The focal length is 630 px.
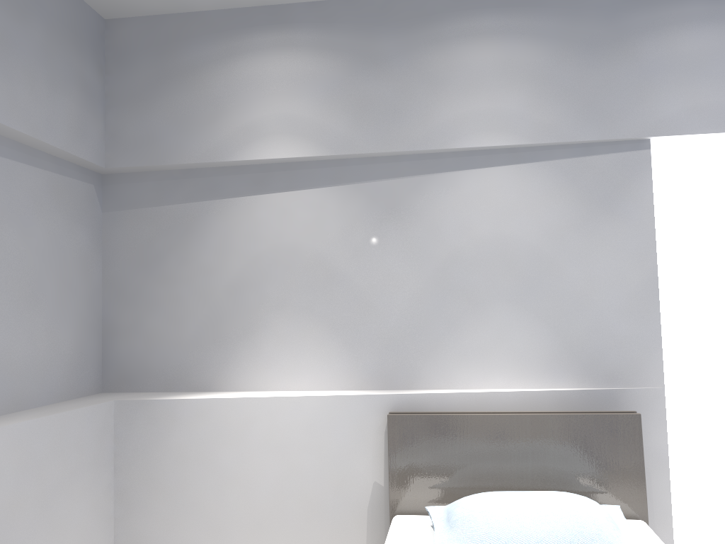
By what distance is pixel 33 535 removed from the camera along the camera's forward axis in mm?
2296

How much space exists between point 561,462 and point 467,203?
1193 mm

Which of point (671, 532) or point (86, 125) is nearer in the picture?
point (671, 532)

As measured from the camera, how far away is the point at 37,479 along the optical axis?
2325 mm

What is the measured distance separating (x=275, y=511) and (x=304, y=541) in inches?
7.2

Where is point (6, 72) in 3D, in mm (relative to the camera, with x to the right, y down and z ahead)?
(-1351, -757, 2383)

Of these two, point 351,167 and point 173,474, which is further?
point 351,167

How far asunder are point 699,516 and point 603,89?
2.62 metres

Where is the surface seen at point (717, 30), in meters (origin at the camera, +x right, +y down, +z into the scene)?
(1.57, -1.07, 2.77)

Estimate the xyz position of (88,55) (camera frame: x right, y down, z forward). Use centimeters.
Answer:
(-129, -102, 295)

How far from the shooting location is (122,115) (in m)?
3.08

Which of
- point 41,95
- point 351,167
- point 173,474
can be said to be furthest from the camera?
point 351,167

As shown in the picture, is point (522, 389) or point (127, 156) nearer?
point (522, 389)

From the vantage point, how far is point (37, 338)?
266cm

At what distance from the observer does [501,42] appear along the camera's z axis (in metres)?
2.88

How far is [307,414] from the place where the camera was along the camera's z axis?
109 inches

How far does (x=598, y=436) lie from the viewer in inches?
100

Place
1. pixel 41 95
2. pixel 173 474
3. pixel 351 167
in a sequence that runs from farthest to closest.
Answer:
pixel 351 167, pixel 173 474, pixel 41 95

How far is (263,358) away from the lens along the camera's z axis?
9.86 ft

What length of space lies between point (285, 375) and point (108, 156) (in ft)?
4.50

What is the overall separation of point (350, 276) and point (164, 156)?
107 centimetres

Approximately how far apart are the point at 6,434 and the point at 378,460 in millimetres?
1451

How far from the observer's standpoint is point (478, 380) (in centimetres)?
285
